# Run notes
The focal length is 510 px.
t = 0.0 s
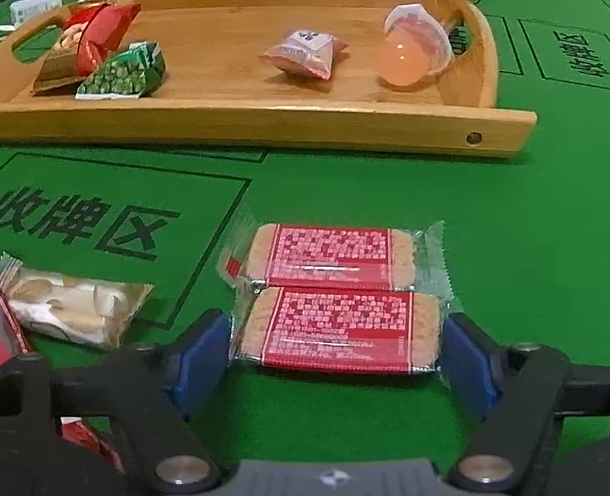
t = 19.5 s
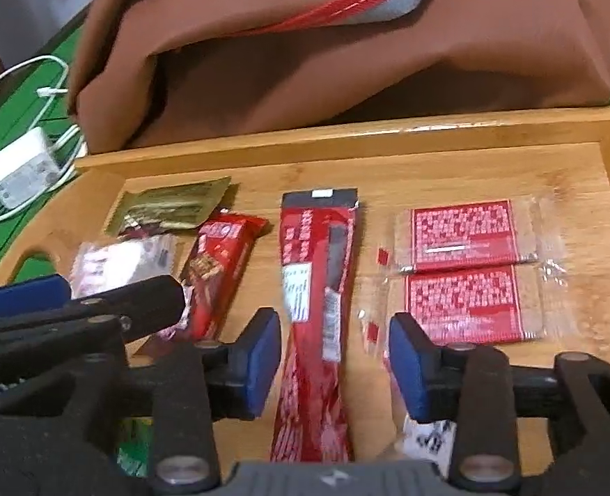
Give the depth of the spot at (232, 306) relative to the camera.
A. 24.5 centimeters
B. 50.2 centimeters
A
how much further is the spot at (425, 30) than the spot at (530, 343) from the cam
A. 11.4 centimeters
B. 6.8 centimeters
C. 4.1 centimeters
C
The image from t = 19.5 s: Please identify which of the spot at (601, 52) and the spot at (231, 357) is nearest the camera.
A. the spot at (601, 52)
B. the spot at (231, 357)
B
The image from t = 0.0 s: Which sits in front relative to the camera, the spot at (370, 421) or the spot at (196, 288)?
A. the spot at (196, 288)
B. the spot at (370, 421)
B
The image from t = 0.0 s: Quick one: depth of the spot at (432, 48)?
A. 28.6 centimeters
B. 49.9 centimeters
A
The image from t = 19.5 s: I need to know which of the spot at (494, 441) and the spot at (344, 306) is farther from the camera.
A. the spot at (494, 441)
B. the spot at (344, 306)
B
